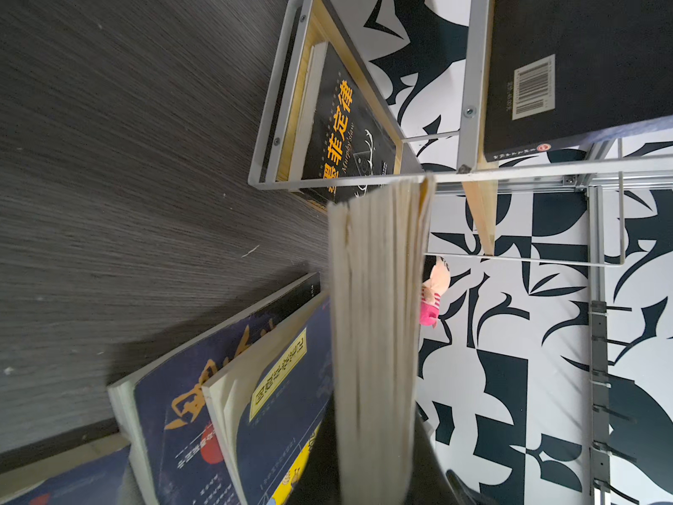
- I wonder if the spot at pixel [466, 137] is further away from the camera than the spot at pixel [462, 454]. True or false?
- False.
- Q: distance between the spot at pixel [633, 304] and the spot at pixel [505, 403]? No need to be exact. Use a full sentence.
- The real-world distance between the spot at pixel [633, 304] and the spot at pixel [505, 403] is approximately 401 mm.
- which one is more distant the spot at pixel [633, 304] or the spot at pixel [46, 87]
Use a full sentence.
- Measured from the camera, the farther of the spot at pixel [633, 304] and the spot at pixel [46, 87] is the spot at pixel [633, 304].
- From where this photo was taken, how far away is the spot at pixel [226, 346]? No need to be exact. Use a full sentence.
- The distance from the camera to the spot at pixel [226, 346] is 255 mm.
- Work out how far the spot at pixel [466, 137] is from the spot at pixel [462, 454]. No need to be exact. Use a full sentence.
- Measured point to point, the spot at pixel [466, 137] and the spot at pixel [462, 454] are 909 mm apart.
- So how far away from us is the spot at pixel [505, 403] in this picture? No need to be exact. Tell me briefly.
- The depth of the spot at pixel [505, 403] is 749 mm.
